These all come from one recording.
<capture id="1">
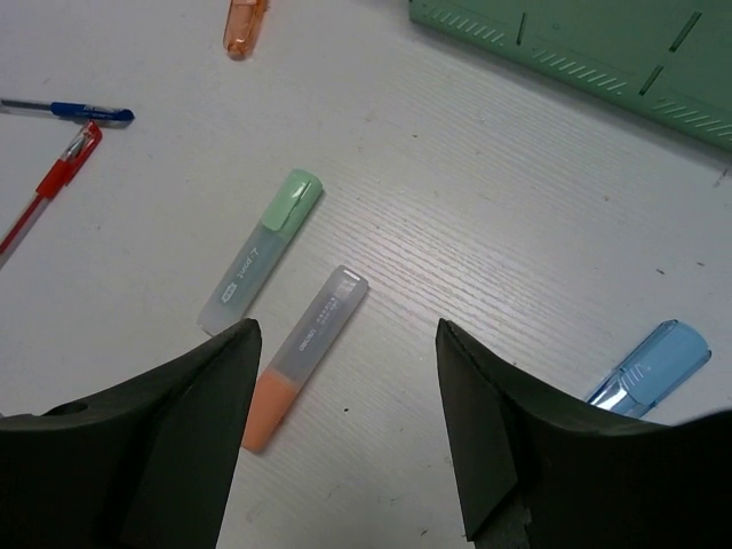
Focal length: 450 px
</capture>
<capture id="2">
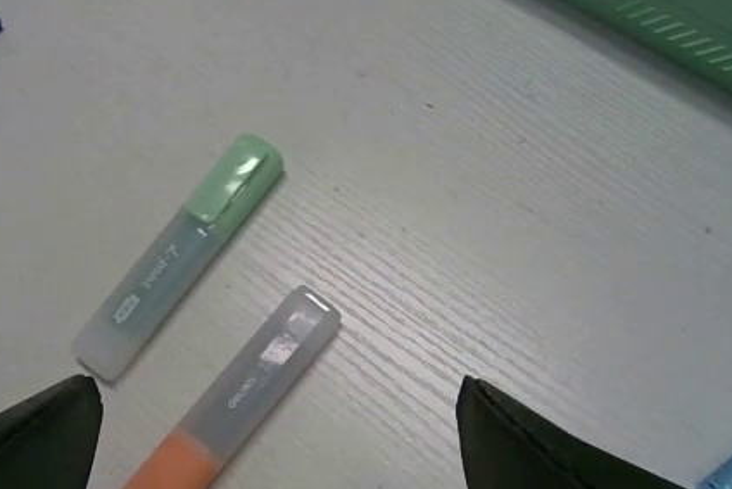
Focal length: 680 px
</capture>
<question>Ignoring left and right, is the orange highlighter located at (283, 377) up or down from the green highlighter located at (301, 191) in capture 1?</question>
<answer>down</answer>
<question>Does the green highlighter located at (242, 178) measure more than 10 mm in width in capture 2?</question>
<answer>yes</answer>
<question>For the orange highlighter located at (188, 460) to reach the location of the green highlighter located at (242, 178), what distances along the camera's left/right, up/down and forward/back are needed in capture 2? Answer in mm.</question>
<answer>right 17 mm, then up 110 mm, then forward 29 mm</answer>
